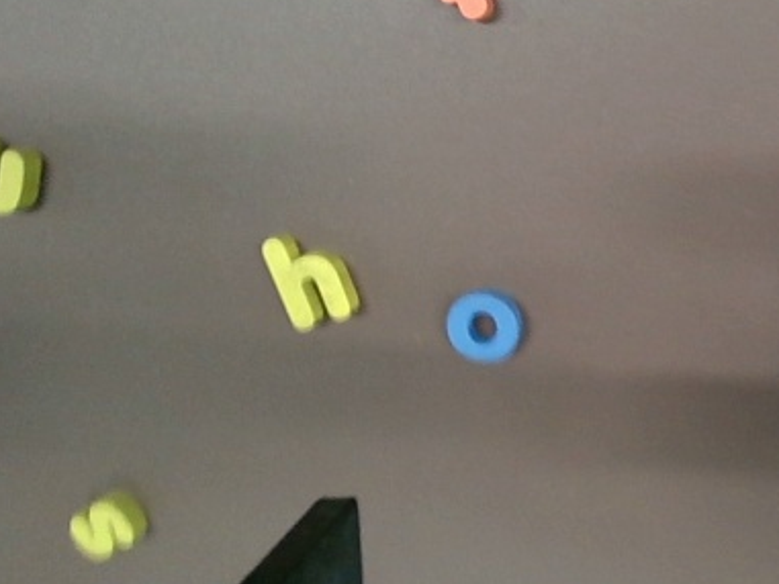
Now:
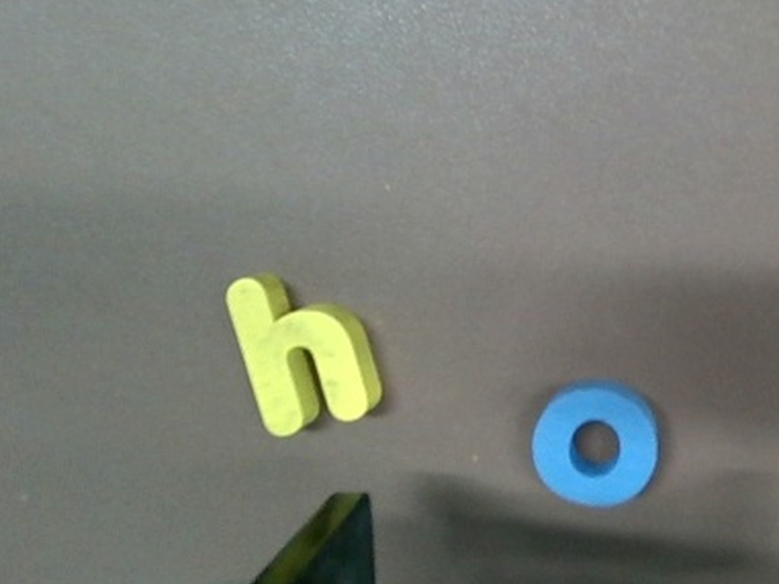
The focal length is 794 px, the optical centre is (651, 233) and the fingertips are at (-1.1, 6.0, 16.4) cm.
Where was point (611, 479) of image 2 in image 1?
[493, 345]
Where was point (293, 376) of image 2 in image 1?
[306, 295]
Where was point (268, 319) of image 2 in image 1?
[288, 261]
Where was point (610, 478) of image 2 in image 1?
[492, 345]
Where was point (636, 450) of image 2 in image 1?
[506, 328]
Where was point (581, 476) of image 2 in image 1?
[476, 344]
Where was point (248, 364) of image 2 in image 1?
[278, 288]
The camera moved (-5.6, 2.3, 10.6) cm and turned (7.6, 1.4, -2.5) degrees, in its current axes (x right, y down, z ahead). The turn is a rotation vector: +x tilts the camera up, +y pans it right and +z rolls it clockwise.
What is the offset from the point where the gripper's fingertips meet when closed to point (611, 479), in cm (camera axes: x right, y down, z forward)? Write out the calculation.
Match in image 1: (493, 345)
Lens distortion: small
With the camera's turn undone = (493, 345) rotated by (-7.6, -1.4, 2.5) degrees = (461, 448)
Parallax in x = 461 − 611 = -150 px
Pixels from centre = 461 − 651 = -190 px
Depth = (focal length × move right − pixels from centre × move ahead) ÷ parallax = (794 × (-5.6) − (-190) × 10.6) ÷ (-150) = (-4446.4 − (-2014)) ÷ (-150) = -2432.4 ÷ (-150) = 16.2 cm
Right of the camera = (x − centre x) × depth ÷ focal length = (611 − 651) × 16.2 ÷ 794 = -0.8 cm
Down from the camera = (y − centre y) × depth ÷ focal length = (479 − 233) × 16.2 ÷ 794 = 5.0 cm
From the fingertips = (right, down, depth) − fingertips = (-0.8, 5.0, 16.2) − (-1.1, 6.0, 16.4) = (0.3, -1.0, -0.2) cm
Between the fingers? yes
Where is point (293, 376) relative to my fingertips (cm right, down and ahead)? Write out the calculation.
Match in image 1: (306, 295)
Lens distortion: small, but the parallax is too slight for a reliable depth
Estimated depth ≈ 16.2 cm
Right of the camera = (x − centre x) × depth ÷ focal length = (293 − 651) × 16.2 ÷ 794 = -7.3 cm
Down from the camera = (y − centre y) × depth ÷ focal length = (376 − 233) × 16.2 ÷ 794 = 2.9 cm
From the fingertips = (right, down, depth) − fingertips = (-7.3, 2.9, 16.2) − (-1.1, 6.0, 16.4) = (-6.2, -3.1, -0.2) cm
Between the fingers? no
